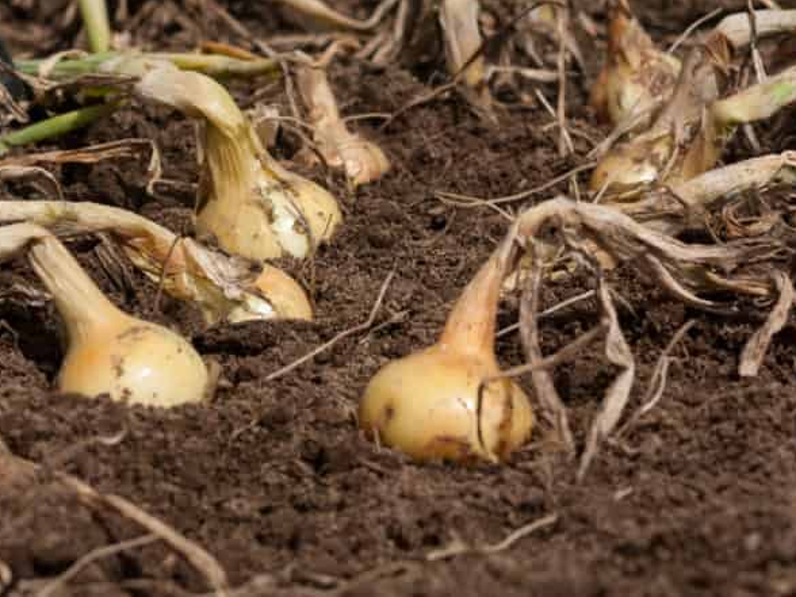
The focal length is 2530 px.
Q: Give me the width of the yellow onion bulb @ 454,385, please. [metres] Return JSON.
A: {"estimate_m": 0.051}
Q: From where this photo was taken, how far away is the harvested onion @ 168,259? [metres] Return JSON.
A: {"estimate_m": 0.934}
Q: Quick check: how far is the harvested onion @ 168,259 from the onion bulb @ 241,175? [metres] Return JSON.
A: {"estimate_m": 0.066}
